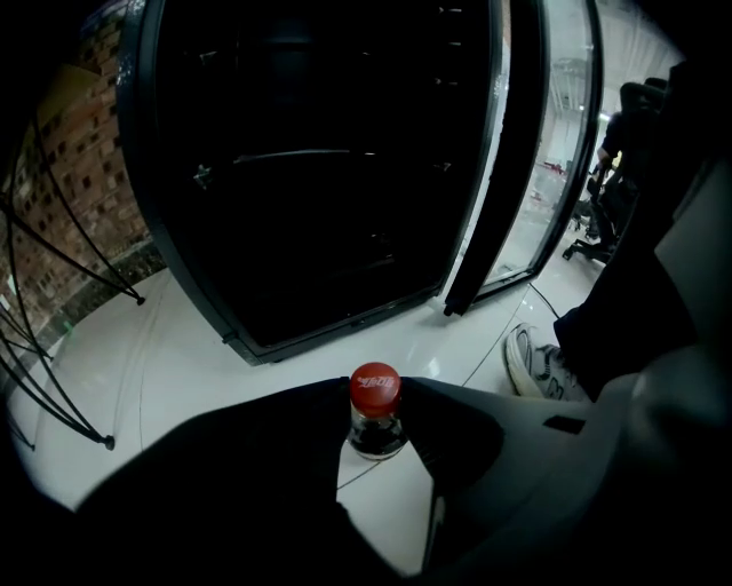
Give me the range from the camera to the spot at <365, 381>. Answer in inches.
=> 3.4 in
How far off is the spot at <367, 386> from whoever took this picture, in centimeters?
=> 8.4 cm
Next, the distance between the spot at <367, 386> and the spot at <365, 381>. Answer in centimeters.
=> 0.3 cm
